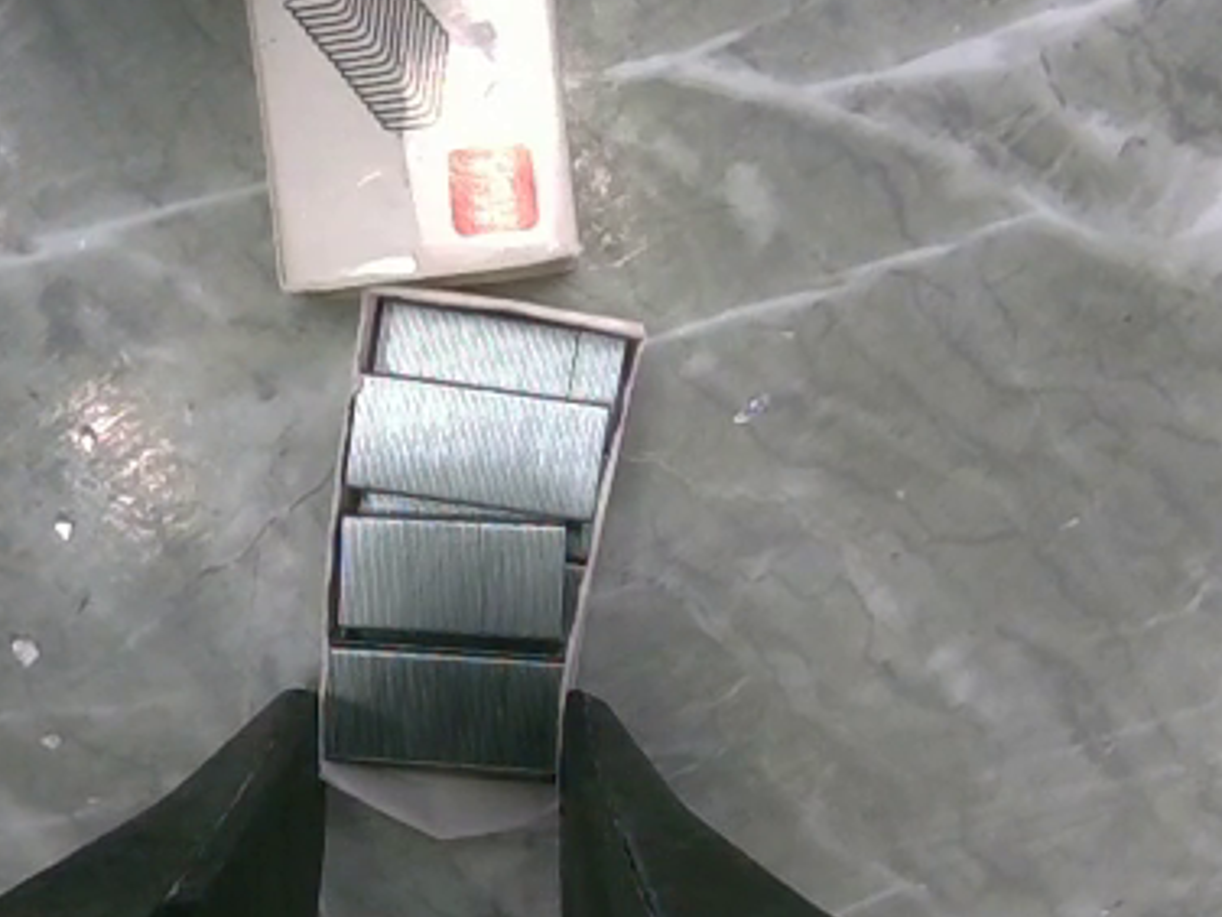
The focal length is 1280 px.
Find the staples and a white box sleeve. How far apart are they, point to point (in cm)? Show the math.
Staples: pixel (469, 443), depth ≈ 14.2 cm
White box sleeve: pixel (391, 37), depth ≈ 12.8 cm
Difference across the image ≈ 4.0 cm
Depth difference = 14.2 - 12.8 = 1.4 cm
Straight-line distance = sqrt(difference across the image^2 + depth difference^2) = sqrt(4.0^2 + 1.4^2) = 4.2 cm
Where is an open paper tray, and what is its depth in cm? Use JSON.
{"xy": [437, 808], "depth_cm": 15.1}
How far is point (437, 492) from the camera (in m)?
0.143
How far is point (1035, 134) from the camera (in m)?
0.143
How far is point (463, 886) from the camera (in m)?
0.156
